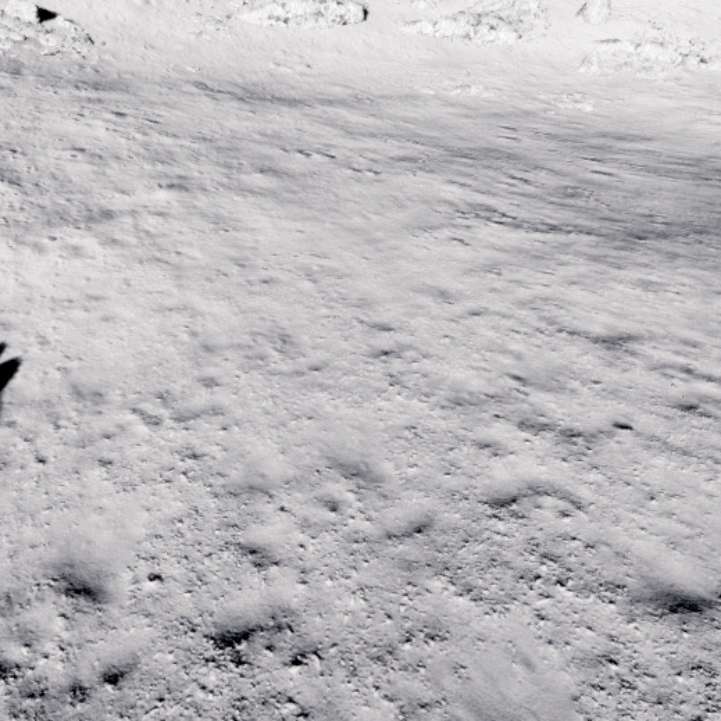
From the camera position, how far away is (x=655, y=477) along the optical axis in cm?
727

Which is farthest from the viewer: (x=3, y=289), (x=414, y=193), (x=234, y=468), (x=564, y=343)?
(x=414, y=193)

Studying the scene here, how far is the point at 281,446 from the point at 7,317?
28.3ft

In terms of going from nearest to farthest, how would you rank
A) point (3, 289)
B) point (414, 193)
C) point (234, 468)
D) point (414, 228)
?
1. point (234, 468)
2. point (3, 289)
3. point (414, 228)
4. point (414, 193)

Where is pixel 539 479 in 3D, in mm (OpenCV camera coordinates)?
(2858, 1881, 7390)

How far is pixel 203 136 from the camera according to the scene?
69.7 feet

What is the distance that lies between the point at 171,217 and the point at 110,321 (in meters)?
5.69

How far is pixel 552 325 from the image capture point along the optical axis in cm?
1055

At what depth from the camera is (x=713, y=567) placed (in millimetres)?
6136

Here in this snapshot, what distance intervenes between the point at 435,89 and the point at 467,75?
4703 millimetres

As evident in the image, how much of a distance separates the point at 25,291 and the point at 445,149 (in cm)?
1986

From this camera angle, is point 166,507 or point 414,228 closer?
point 166,507

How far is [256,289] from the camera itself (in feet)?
40.2

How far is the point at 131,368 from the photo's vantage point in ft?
32.3

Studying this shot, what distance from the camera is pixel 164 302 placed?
11.7 meters

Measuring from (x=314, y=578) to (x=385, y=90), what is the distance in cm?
3740

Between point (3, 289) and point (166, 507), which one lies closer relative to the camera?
point (166, 507)

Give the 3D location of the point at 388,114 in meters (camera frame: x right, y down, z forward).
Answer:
(1.90, -16.90, 29.30)

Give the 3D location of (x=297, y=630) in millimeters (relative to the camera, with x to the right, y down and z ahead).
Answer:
(-792, 3345, 5823)

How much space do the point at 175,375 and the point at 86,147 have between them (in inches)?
623

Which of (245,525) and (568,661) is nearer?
(568,661)

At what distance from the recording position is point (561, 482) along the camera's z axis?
24.0 feet

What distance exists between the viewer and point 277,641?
226 inches
